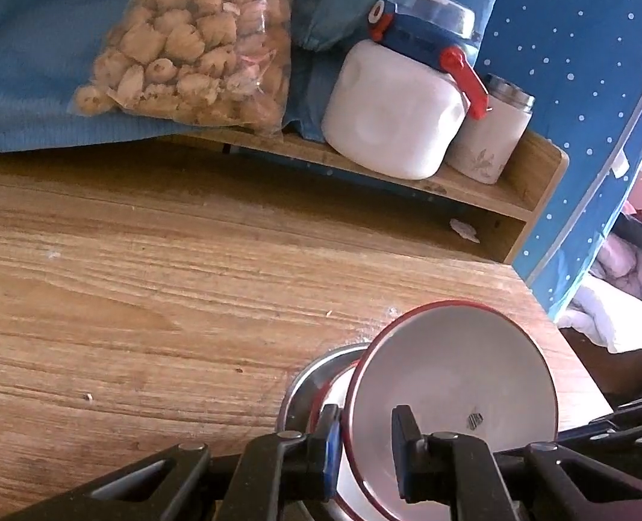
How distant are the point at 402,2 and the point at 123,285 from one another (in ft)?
0.956

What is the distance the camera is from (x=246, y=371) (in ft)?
0.786

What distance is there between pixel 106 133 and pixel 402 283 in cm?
27.1

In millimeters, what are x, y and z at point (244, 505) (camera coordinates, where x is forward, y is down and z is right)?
(68, 41, -14)

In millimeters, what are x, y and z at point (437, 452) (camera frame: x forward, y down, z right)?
(101, 47, 28)

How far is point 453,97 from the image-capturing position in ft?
1.075

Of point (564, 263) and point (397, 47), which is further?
point (564, 263)

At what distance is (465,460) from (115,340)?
20.1 cm

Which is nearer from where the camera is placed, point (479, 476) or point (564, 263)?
point (479, 476)

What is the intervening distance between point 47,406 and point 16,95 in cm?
28.4

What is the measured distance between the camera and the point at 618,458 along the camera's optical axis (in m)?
0.107

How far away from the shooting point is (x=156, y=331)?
9.55 inches

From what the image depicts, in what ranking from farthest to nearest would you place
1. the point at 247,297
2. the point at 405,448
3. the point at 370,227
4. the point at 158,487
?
the point at 370,227 → the point at 247,297 → the point at 405,448 → the point at 158,487

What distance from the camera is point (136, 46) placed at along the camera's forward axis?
27.6cm

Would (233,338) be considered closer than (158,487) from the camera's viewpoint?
No

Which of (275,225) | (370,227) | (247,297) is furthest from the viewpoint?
(370,227)

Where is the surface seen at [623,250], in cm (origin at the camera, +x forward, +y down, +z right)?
(128.6, -5.9, 102.0)

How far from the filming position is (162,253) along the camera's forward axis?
0.304m

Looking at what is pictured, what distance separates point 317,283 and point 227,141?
5.48 inches

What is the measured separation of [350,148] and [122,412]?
0.261 m

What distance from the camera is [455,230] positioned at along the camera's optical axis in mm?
497

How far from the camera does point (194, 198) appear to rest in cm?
37.8

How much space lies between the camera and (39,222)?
28.6 cm
